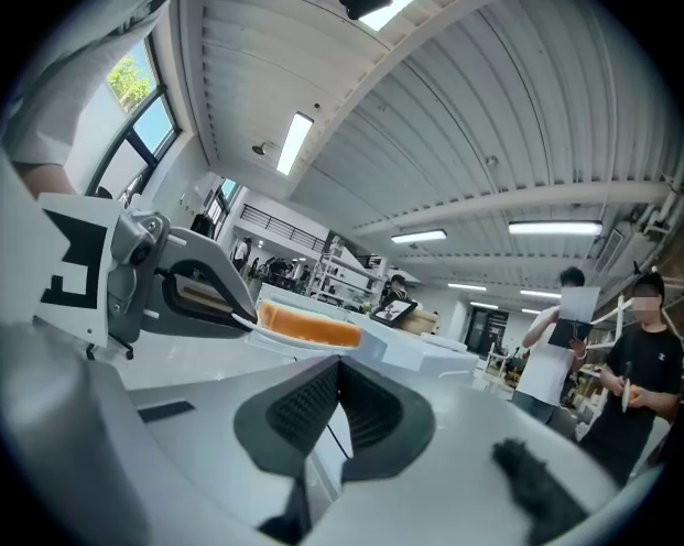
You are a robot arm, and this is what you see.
How far does the camera sit from the spot at pixel 314,337 in feet?
About 0.4 ft.
What's the depth to the bread at 307,325 in feet?
Estimated at 0.4 ft.
How far into the scene is the spot at pixel 468,157, counting from the camera in feet?
The depth is 4.3 ft.
Which of the spot at pixel 456,219 and the spot at pixel 245,166 is at the greater distance from the camera?
The spot at pixel 245,166, it's more distant.
